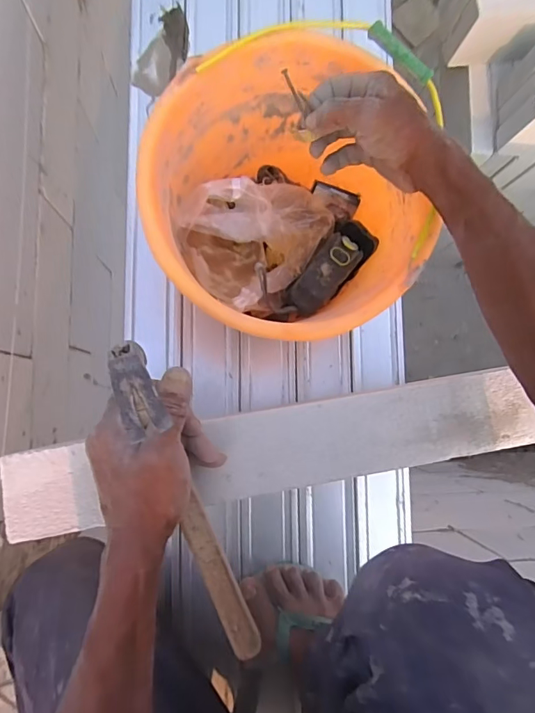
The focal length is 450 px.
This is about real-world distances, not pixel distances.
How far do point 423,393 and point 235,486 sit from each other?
0.198 metres

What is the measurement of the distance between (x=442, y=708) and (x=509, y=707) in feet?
0.088

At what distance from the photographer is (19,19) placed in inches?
28.29

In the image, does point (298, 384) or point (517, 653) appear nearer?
point (517, 653)

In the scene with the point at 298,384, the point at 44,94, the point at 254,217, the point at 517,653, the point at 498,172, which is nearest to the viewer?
the point at 517,653

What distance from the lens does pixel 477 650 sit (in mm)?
200

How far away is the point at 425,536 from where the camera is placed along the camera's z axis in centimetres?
103.1

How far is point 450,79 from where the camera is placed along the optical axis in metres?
1.419

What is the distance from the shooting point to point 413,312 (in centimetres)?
221.4

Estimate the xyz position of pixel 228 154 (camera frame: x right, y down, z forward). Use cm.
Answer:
(-4.9, -25.1, 55.9)

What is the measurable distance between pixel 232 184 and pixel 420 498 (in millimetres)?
1296

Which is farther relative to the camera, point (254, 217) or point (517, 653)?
point (254, 217)

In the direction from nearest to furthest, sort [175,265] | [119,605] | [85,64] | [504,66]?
[119,605] → [175,265] → [85,64] → [504,66]

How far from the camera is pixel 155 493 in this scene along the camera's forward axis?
1.053ft

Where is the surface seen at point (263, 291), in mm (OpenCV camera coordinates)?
(-4, -68, 468)

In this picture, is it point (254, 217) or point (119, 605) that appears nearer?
point (119, 605)

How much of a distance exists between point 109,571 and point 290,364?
0.365 meters

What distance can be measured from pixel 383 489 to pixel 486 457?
1.722 m

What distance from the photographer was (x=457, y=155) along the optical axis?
370 millimetres

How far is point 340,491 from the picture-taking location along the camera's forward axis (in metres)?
0.606

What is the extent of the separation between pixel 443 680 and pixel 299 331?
0.285m

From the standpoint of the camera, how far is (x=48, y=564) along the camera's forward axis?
1.599ft

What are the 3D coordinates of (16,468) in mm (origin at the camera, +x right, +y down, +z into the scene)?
(-216, 96, 389)
